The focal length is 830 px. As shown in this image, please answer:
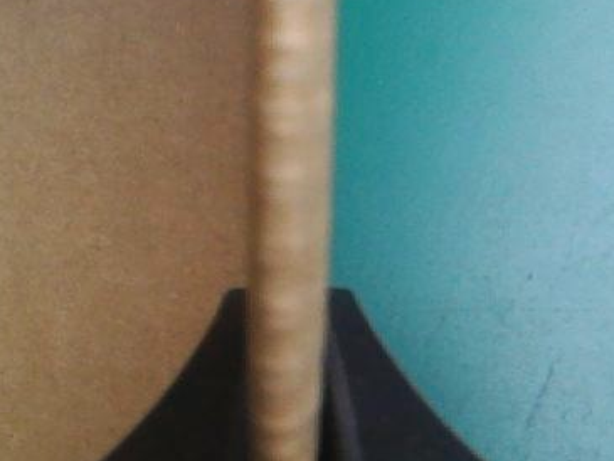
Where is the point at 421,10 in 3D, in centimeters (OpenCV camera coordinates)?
(5.9, -11.3, 41.9)

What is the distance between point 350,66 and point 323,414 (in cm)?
34.2

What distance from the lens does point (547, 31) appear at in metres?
0.401

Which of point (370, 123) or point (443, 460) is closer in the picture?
point (443, 460)

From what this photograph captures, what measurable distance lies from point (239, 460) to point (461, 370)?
292mm

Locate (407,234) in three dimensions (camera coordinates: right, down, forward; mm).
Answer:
(46, 2, 385)

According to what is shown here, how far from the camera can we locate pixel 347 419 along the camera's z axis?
3.43 inches

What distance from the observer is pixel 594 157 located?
378mm

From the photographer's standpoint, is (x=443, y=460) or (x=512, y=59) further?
(x=512, y=59)

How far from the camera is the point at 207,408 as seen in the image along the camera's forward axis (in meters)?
0.088

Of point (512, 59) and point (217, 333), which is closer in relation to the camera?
point (217, 333)

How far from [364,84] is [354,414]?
13.36 inches

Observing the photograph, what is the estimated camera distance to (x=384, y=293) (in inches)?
14.90

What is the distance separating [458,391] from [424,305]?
0.038 metres

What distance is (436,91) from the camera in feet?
1.326

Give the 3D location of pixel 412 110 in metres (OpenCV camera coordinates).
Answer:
(0.052, -0.059, 0.404)

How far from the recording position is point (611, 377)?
34.7cm

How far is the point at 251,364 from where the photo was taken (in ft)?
0.314

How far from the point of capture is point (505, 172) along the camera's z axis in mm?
385

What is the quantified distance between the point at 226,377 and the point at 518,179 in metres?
0.309
